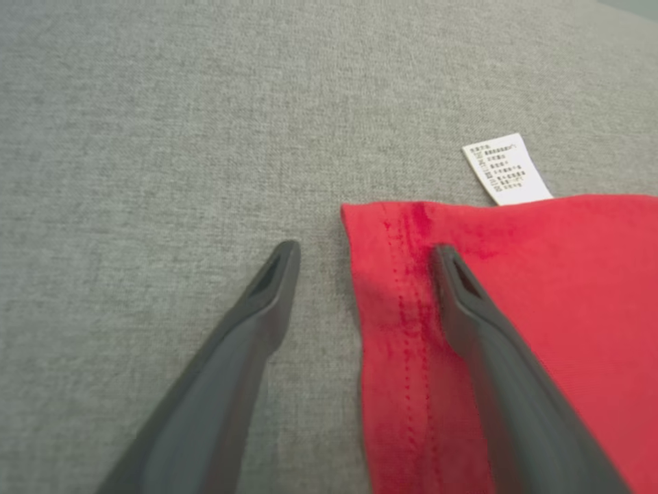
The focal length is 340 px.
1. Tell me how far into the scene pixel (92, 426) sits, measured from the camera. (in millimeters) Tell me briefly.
Depth: 83 mm.
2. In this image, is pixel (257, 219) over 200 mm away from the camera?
no
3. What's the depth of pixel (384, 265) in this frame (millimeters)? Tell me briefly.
102 mm or so.
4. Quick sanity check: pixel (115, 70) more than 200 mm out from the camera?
no
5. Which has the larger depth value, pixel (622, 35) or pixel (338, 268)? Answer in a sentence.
The farther one is pixel (622, 35).
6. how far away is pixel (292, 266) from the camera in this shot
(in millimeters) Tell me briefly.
Estimated at 95 mm.
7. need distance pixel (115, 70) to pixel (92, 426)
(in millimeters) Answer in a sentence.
The distance is about 114 mm.
